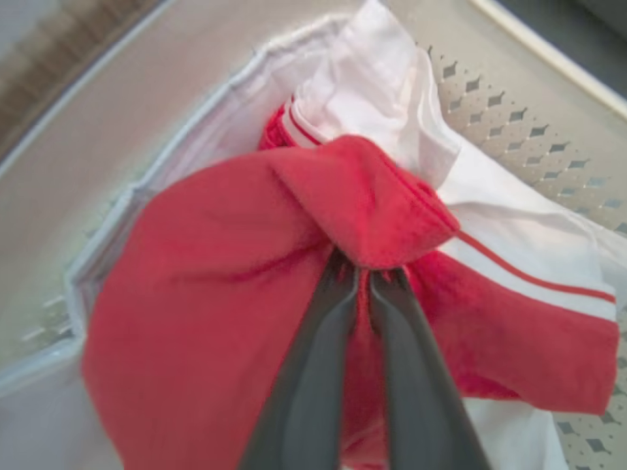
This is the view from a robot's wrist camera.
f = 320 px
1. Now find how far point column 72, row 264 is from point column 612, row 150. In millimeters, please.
213
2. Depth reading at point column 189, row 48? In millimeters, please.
105
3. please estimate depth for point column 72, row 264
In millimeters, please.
113
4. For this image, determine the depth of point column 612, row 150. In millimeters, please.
118
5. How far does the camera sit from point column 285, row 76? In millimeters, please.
138
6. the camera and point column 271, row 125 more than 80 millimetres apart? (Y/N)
Y.
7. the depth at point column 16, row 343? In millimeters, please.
108
